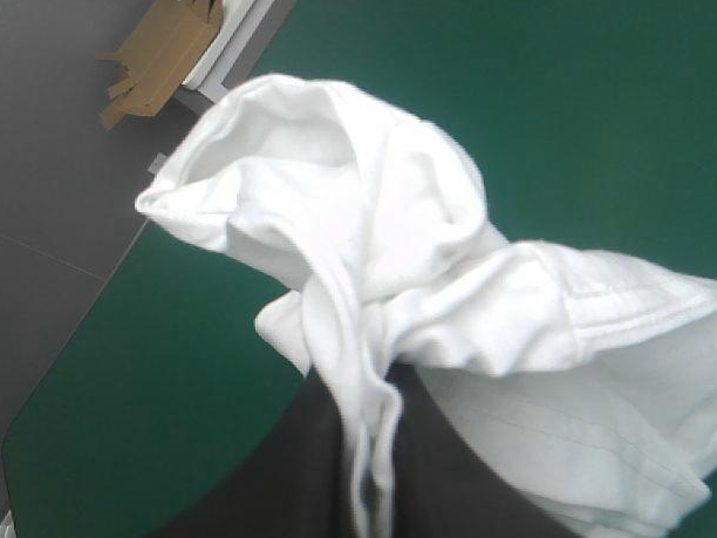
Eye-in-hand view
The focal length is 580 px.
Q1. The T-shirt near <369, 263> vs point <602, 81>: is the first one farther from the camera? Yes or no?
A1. no

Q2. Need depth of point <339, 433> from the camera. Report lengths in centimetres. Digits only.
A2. 9.2

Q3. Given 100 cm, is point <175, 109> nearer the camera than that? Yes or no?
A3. no

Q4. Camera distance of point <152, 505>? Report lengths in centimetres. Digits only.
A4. 52.9

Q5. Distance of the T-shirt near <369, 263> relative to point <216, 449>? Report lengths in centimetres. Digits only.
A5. 44.1

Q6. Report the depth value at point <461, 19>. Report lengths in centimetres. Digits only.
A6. 50.6

